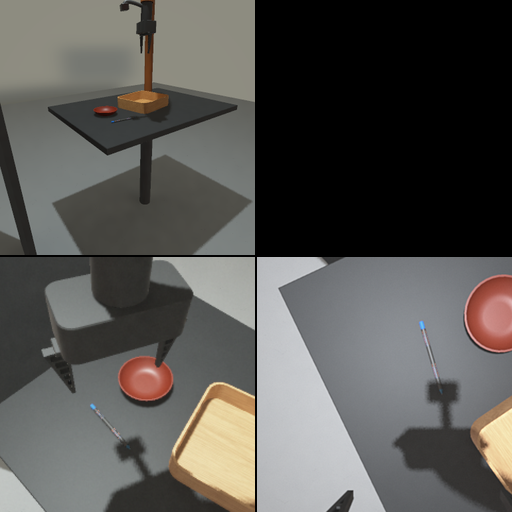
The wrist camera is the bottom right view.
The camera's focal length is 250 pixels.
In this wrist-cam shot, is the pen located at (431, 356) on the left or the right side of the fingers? right
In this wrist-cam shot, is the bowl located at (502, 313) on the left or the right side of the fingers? right
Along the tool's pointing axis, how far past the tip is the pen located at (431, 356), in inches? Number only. 11.8
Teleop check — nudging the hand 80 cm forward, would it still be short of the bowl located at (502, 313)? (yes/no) no
